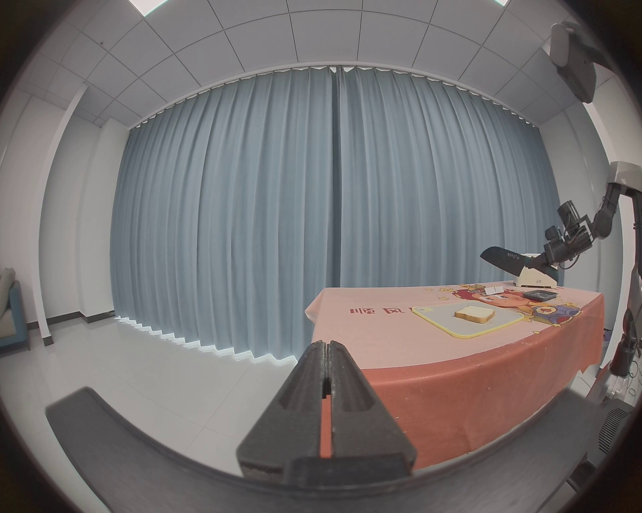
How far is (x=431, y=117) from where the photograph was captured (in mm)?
1198

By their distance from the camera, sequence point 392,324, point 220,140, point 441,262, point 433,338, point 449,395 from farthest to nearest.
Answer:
point 220,140, point 441,262, point 392,324, point 433,338, point 449,395

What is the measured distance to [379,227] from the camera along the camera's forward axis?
126.3cm

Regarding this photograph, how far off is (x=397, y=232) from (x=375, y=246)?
19.6 centimetres

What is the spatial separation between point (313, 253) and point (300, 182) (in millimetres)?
544

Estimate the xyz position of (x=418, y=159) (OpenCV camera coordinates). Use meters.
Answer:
(0.793, -0.788, 1.199)

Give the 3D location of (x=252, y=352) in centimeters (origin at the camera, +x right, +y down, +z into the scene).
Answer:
(-59.4, 83.1, 131.7)

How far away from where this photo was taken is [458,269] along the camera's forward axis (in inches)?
46.52

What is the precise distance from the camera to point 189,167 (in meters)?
1.316

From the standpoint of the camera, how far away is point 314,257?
123.7 centimetres

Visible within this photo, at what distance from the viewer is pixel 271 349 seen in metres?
1.330

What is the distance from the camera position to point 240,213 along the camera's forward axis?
1.300m

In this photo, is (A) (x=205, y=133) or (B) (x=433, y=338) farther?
(A) (x=205, y=133)

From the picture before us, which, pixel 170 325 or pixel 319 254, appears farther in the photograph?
pixel 170 325

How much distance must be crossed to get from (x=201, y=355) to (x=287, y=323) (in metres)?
0.881

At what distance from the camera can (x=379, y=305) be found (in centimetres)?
48.4

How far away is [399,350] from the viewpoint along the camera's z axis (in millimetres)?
238

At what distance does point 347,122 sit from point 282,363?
205.3 centimetres

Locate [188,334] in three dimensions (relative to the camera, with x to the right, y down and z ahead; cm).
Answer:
(-128.5, 76.3, 134.0)

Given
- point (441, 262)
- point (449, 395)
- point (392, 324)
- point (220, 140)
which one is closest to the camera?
point (449, 395)

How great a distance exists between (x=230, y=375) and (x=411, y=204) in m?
1.889

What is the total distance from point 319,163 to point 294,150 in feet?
0.807

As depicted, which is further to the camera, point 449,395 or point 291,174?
point 291,174
